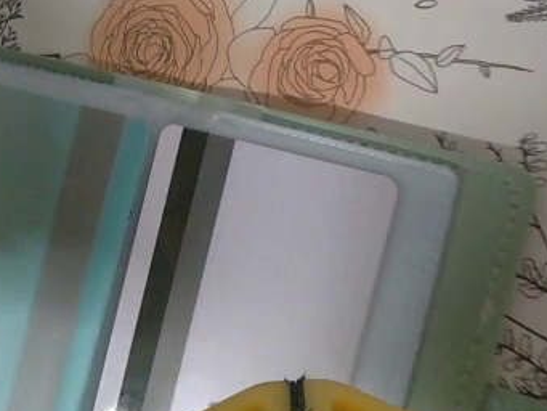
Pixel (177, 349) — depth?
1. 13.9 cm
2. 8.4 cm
1
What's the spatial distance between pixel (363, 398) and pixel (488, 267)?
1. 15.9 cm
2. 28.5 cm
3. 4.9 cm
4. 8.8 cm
3
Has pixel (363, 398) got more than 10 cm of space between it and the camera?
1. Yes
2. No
2
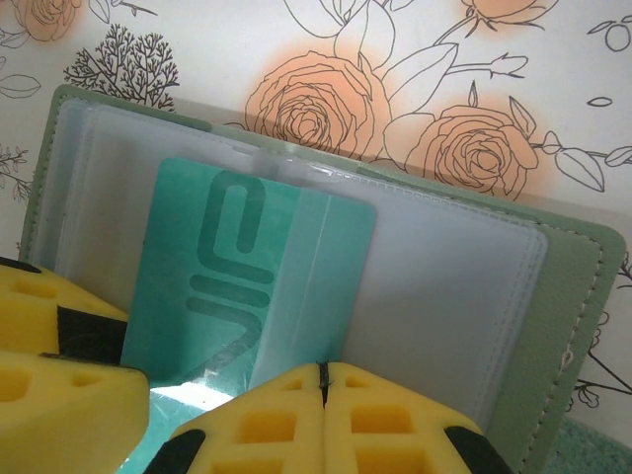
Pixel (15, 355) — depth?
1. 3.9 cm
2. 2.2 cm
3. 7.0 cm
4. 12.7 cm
3
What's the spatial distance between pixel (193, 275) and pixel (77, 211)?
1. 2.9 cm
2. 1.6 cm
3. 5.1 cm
3
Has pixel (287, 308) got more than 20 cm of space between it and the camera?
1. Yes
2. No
2
